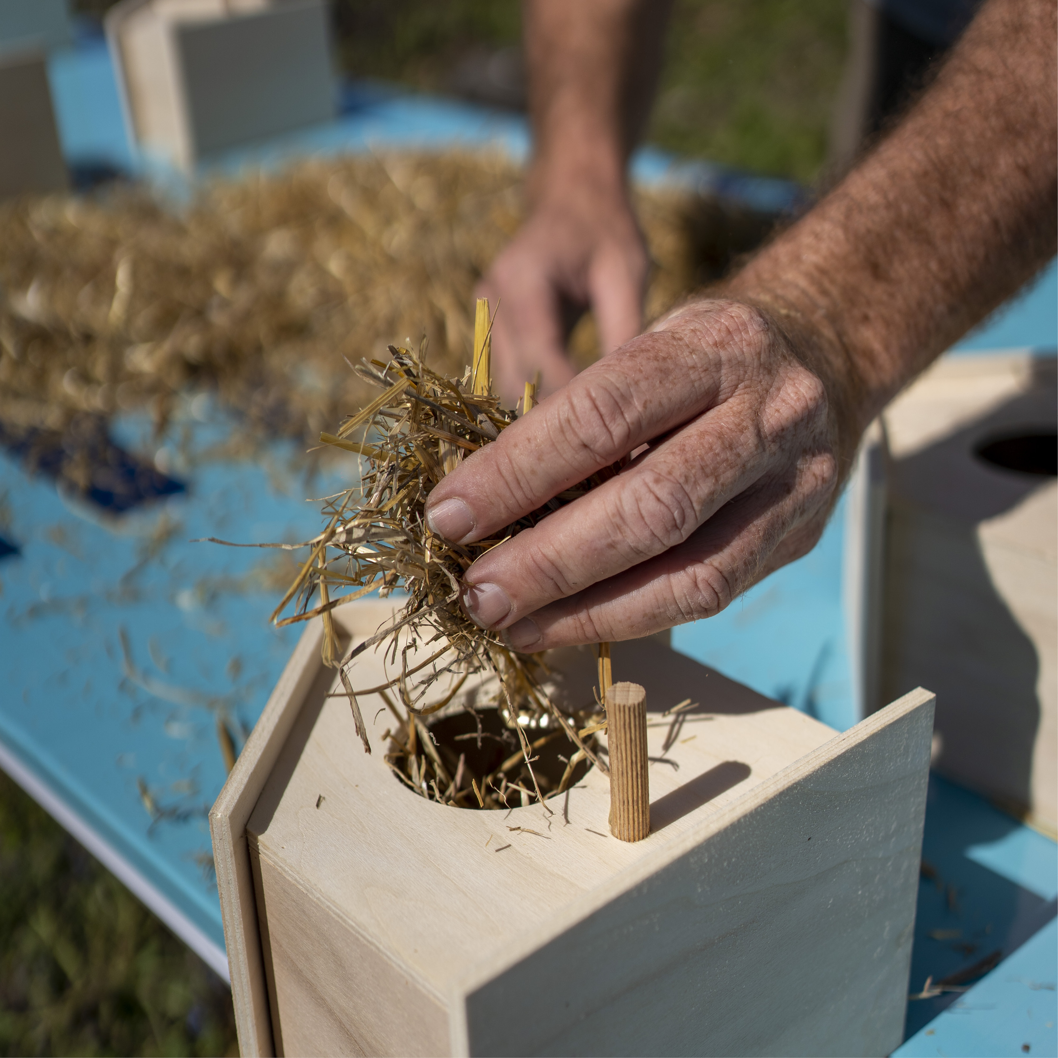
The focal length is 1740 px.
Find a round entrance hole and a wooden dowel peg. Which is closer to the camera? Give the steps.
Round entrance hole: pixel (488, 760), depth ≈ 57.6 cm
Wooden dowel peg: pixel (628, 761), depth ≈ 47.1 cm
Depths: 47.1 < 57.6
Answer: wooden dowel peg
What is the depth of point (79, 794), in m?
0.661
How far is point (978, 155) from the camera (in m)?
0.601
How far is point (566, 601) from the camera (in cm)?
51.4
